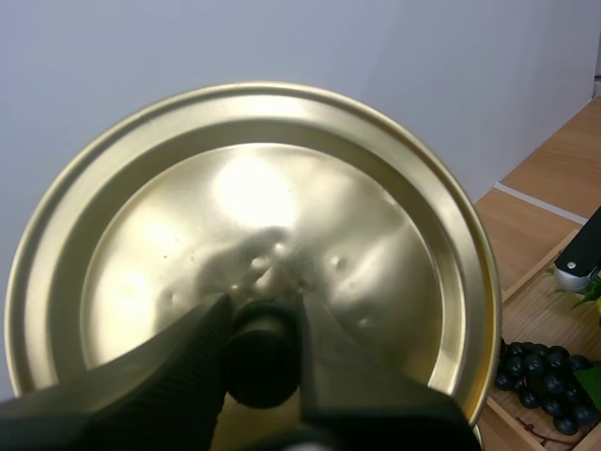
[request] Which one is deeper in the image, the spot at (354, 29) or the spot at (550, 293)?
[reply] the spot at (550, 293)
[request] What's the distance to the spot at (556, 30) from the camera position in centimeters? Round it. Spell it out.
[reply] fifty-three centimetres
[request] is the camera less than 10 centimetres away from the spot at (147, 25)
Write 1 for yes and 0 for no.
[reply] 0
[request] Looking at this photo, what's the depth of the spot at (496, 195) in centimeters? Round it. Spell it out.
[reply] sixty-one centimetres
